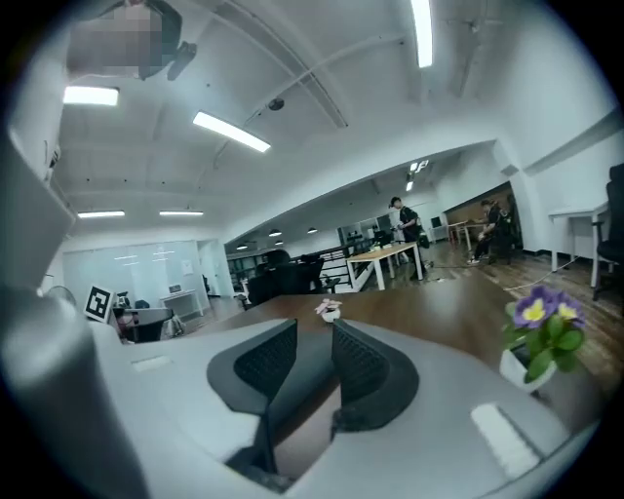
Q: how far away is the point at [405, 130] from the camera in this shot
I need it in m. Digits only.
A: 1.949
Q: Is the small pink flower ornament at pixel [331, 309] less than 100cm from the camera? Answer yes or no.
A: yes
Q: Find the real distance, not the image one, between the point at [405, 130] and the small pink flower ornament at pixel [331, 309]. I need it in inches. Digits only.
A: 122.7
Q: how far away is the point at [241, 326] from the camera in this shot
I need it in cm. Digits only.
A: 58.3
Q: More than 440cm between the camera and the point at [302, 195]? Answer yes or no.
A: no
